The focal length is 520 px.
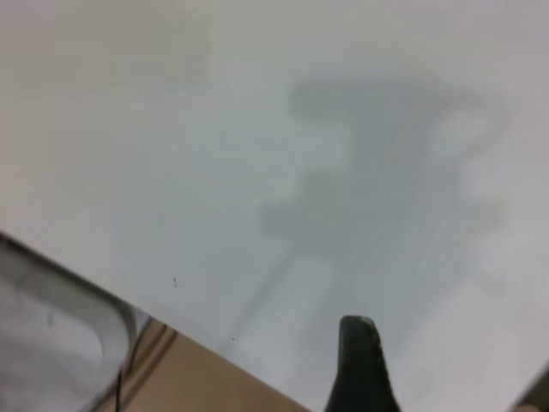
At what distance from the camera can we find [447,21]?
13.55 inches

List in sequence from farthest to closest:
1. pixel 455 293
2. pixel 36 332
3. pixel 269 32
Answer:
pixel 36 332 → pixel 455 293 → pixel 269 32

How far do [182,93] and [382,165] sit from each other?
0.467ft

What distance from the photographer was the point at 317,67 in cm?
34.6

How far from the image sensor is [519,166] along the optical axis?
1.174 feet

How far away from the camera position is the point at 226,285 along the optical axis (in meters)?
0.369

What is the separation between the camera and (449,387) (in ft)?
1.265

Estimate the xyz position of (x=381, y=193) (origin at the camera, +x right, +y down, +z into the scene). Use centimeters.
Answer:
(7.7, -1.2, 35.9)

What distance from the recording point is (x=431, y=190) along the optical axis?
0.359 metres

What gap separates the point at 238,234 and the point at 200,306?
0.059 metres

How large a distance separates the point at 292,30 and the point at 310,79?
0.033 meters

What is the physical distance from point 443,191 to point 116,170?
0.223 metres

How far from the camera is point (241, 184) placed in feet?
1.169

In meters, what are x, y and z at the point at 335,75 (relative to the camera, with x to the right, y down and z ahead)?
(0.044, -0.090, 0.347)

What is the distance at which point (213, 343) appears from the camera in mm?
378

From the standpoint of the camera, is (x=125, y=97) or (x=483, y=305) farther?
(x=483, y=305)

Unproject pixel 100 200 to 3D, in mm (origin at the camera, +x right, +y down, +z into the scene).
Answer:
(-115, -7, 356)

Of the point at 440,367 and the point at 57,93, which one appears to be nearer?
the point at 57,93

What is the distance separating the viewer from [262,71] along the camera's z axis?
13.58 inches

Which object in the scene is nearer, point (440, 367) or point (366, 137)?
point (366, 137)

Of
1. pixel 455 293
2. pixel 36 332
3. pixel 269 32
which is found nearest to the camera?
pixel 269 32

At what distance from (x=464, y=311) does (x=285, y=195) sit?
15.3 centimetres

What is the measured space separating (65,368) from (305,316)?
0.452 metres
